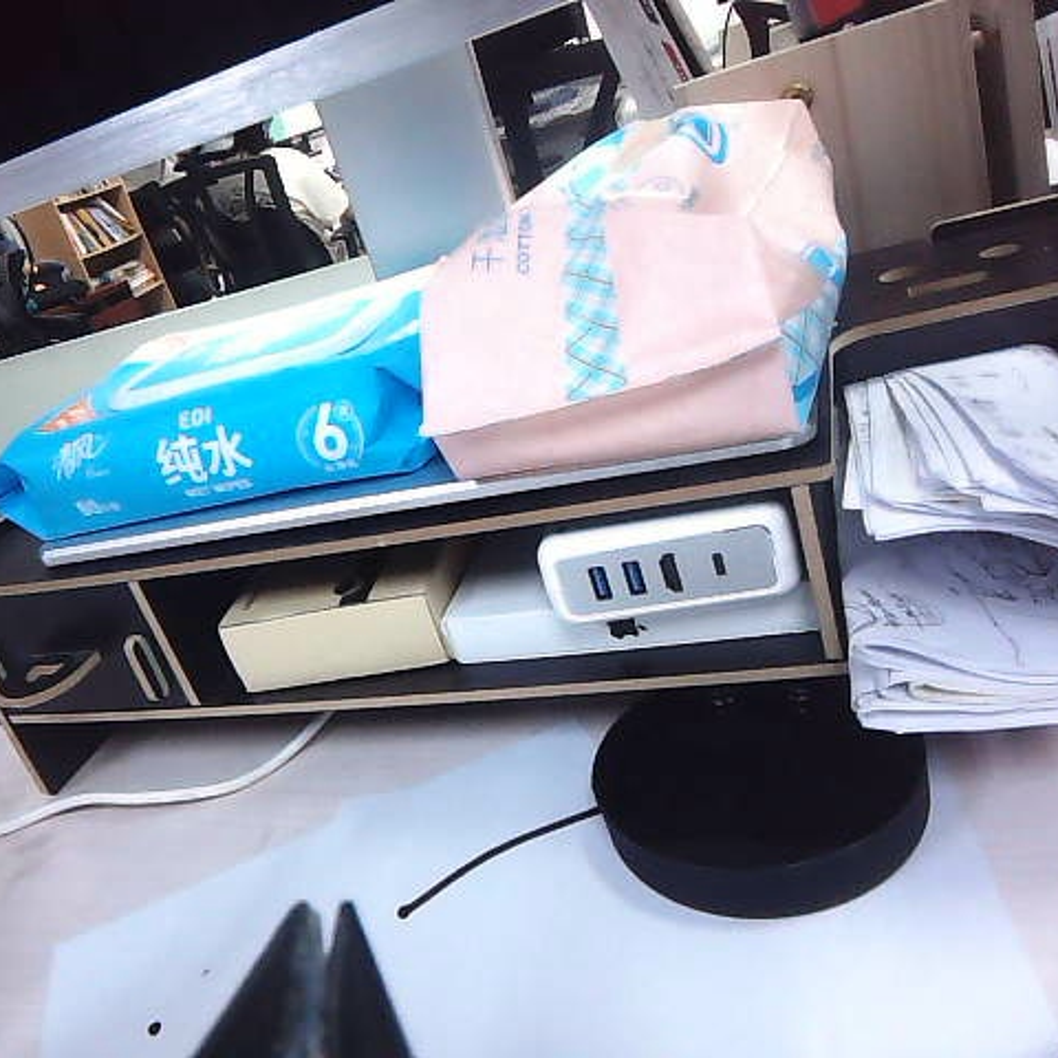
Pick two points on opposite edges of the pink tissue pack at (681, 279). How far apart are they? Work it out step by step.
Real size ≈ 13.9 cm
Edge pixels: (422, 321), (845, 254)
Size in pixels = √((845 - 422)² + (321 - 254)²) = 428 px
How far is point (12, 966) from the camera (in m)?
0.366
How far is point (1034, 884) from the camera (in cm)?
26.3
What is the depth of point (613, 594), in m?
0.321
